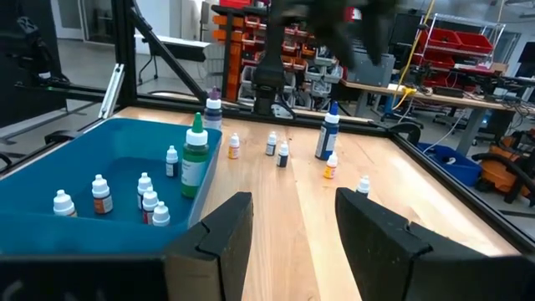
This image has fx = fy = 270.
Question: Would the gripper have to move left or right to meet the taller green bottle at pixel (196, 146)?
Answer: left

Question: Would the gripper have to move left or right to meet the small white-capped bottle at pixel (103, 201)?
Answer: left

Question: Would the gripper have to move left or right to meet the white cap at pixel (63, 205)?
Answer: left

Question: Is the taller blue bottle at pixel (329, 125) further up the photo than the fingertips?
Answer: yes

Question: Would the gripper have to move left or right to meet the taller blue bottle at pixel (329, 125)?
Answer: right

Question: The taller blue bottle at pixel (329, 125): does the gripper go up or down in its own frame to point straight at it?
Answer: down

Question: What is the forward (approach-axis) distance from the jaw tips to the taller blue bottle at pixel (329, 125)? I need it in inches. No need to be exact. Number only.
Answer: 16

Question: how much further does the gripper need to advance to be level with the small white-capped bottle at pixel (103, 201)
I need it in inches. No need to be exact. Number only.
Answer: 7

